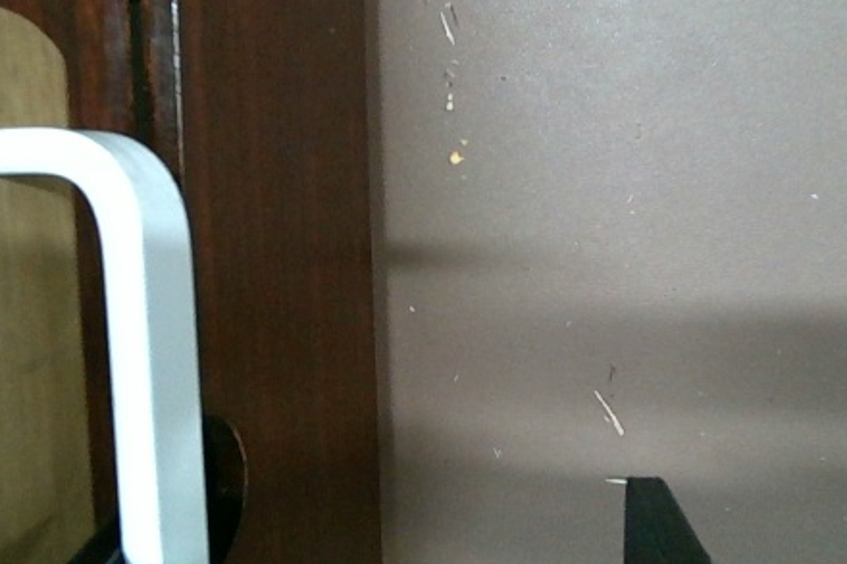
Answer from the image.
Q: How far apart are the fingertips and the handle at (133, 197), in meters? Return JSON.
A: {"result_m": 0.091}
